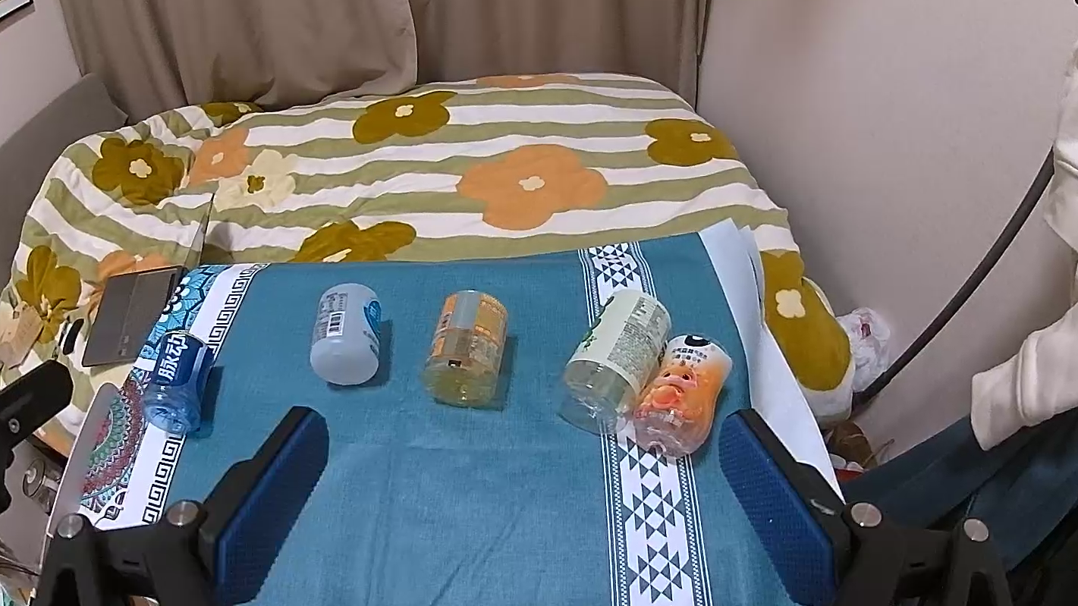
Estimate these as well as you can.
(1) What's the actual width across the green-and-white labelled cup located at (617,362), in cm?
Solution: 6.0 cm.
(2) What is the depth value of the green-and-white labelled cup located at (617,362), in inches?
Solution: 13.2 in.
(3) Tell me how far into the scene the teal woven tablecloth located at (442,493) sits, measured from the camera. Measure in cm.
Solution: 33.0 cm.
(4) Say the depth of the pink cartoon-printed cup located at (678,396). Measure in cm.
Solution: 31.4 cm.
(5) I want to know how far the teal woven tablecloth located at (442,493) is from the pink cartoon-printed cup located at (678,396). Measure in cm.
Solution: 19.2 cm.
